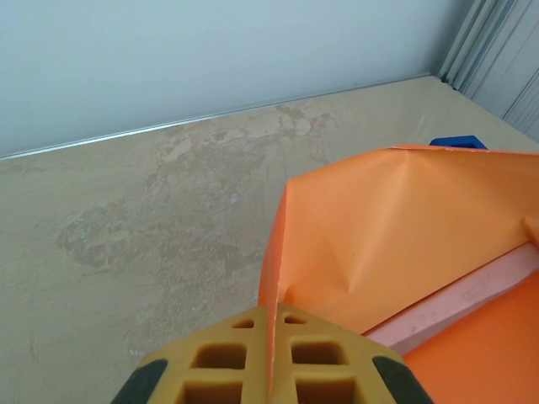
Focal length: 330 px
Input: To get the pale pink gift box seen at [459, 299] to the paper seen at [379, 227], which way does it have to go in the frame: down or up?
Output: up
Input: To open up space between the gripper and the paper seen at [379, 227], which way should the gripper move sideways?
Output: left
Input: Does the pale pink gift box seen at [459, 299] need to be pushed right or left to be horizontally centred in the photo?
Output: left
